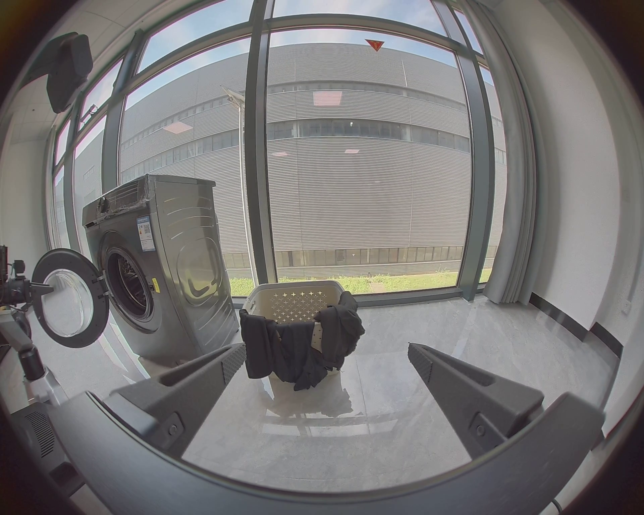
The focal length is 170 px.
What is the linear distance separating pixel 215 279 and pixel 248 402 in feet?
1.823

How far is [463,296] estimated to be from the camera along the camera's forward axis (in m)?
1.135

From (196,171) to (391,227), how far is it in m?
1.345

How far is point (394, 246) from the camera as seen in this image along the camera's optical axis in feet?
3.657

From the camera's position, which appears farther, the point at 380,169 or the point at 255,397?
the point at 380,169

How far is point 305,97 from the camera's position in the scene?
0.798 metres

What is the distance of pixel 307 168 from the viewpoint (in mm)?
957

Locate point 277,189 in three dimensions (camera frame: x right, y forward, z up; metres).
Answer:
(-0.273, 0.993, 0.408)

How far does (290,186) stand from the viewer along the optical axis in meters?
0.989

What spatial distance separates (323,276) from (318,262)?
105mm

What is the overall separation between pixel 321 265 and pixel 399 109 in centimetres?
113.7

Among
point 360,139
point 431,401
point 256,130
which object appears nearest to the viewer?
point 431,401

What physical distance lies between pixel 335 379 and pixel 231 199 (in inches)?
44.63

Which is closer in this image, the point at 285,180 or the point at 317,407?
the point at 317,407

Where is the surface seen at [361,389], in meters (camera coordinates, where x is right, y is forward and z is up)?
(0.157, 0.588, -0.529)

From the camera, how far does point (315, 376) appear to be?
1.810 feet

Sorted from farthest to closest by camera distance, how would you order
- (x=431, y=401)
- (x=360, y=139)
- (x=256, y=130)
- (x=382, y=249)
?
1. (x=382, y=249)
2. (x=360, y=139)
3. (x=256, y=130)
4. (x=431, y=401)

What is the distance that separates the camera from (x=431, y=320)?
952 millimetres

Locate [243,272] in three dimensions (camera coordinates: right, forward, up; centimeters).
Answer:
(-54.8, 114.5, -10.5)

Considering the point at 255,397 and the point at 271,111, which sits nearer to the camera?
the point at 255,397

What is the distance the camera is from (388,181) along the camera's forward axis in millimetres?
987

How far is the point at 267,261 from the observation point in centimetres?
101.4

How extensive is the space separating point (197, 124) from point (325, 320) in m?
1.409
